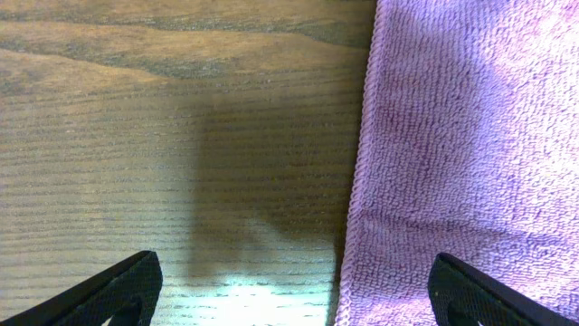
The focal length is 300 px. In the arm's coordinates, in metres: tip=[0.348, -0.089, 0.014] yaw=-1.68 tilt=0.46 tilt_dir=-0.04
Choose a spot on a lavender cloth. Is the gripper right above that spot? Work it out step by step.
Lavender cloth: pixel (467, 181)
Where the gripper would land: (291, 245)
Offset right in the image ≈ 0.069 m
Offset up in the image ≈ 0.028 m
Image right, in the arm's axes = (cos(yaw), sin(yaw)) = (cos(-1.68), sin(-1.68)) = (-0.109, -0.994)
Image up, in the arm's axes = (-sin(yaw), cos(yaw)) = (0.994, -0.109)
Move = offset right · image right + offset up · image up = 0.069 · (-0.109, -0.994) + 0.028 · (0.994, -0.109) = (0.020, -0.072) m
New position = tip + move = (0.348, -0.089) + (0.020, -0.072) = (0.368, -0.161) m
Distance to move = √(0.020² + (-0.072)²) = 0.075 m
Lined up (within 0.02 m)? 0.075 ≥ 0.02, so no
